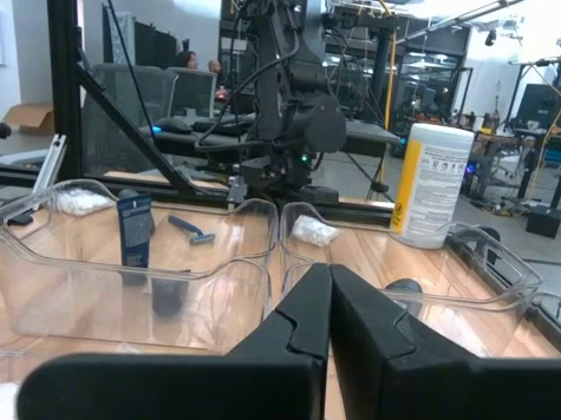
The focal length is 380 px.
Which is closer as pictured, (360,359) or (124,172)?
(360,359)

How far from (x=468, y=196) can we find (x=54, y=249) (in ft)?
16.696

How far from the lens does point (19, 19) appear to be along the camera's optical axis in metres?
4.299

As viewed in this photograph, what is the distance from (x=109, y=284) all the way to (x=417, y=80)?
485.7cm

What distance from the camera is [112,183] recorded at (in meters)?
0.788

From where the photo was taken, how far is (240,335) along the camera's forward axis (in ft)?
1.175

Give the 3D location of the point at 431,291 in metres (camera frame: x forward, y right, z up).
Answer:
(0.530, 0.214, -0.116)

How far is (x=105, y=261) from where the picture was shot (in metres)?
0.513

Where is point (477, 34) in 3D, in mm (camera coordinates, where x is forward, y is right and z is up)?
(4557, 2415, 2148)

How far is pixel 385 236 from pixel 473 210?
4.592 metres

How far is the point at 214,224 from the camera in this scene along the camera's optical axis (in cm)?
68.3

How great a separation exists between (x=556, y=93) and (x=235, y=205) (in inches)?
204.06

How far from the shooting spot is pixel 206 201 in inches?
30.25

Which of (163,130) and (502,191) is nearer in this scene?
(163,130)

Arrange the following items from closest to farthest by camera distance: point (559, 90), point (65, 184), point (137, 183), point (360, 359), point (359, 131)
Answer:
point (360, 359)
point (65, 184)
point (137, 183)
point (359, 131)
point (559, 90)

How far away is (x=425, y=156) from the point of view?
0.651 meters

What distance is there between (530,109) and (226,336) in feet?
17.678

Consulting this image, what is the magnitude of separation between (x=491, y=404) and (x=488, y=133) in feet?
16.738

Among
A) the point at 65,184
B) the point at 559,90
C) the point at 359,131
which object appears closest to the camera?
the point at 65,184

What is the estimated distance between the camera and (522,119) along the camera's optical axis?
4.556 meters

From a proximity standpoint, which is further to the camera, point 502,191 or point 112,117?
point 502,191

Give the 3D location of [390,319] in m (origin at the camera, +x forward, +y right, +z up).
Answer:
(0.070, 0.020, -0.020)

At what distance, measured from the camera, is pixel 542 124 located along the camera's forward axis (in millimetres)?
4555
